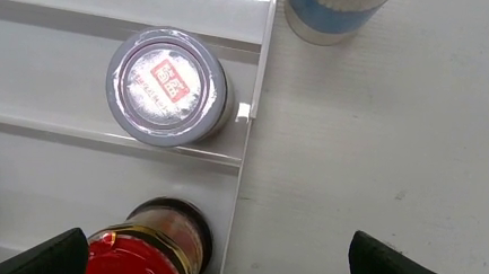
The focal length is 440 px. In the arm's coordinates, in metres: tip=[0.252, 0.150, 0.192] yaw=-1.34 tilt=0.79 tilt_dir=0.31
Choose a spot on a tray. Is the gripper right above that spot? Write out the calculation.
Tray: pixel (5, 12)
Where the gripper would land: (246, 188)
Error right in the image ≈ -0.177 m
Error up in the image ≈ 0.127 m
Image right, in the arm's axes = (cos(yaw), sin(yaw)) = (cos(-1.34), sin(-1.34)) = (0.229, -0.973)
Image up, in the arm's axes = (-sin(yaw), cos(yaw)) = (0.973, 0.229)
Move = error right × image right + error up × image up = -0.177 × (0.229, -0.973) + 0.127 × (0.973, 0.229) = (0.083, 0.201) m
Target = tip + move = (0.252, 0.150) + (0.083, 0.201) = (0.335, 0.351) m
Length of the move = √(0.083² + 0.201²) = 0.217 m
Lined up (within 0.02 m)? 0.217 ≥ 0.02, so no
